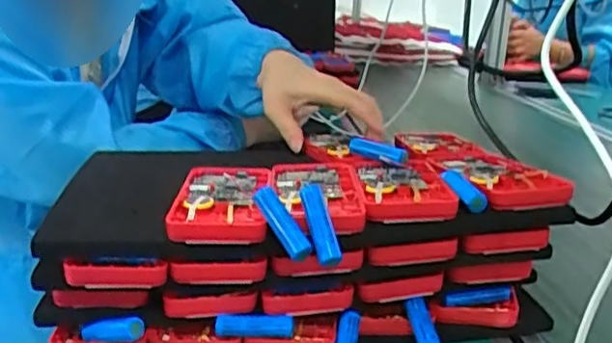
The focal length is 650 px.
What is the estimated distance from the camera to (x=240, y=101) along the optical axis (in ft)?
2.39

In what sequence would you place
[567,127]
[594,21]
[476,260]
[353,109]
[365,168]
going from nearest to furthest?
[476,260] → [365,168] → [353,109] → [567,127] → [594,21]

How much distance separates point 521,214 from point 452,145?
19.2 centimetres

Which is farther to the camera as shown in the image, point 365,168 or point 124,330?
point 365,168

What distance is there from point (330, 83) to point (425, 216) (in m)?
0.23

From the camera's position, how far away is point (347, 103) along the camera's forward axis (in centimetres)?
62.2

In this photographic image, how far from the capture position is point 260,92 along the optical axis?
2.240 feet

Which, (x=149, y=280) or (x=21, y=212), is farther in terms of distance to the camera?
(x=21, y=212)

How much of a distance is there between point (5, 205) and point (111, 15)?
0.27 m

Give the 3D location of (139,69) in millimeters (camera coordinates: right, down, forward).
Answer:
(-237, -145, 926)

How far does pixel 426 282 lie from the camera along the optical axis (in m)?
0.44

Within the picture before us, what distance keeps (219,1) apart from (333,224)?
0.51m

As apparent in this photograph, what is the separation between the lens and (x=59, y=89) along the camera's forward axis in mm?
687

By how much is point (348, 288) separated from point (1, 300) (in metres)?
0.58

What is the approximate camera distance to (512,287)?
0.47 m

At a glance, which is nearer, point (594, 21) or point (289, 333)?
point (289, 333)

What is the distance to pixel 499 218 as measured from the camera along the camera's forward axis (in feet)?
1.45

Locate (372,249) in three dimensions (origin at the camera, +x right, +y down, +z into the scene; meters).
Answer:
(0.043, 0.051, 0.422)

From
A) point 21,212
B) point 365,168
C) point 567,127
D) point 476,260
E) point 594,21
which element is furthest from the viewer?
point 594,21

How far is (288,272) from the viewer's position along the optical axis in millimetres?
424

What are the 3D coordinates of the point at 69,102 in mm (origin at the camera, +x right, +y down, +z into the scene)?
(-252, -74, 693)

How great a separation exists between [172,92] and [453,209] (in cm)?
57.8

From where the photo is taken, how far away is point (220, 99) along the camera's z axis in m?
0.78
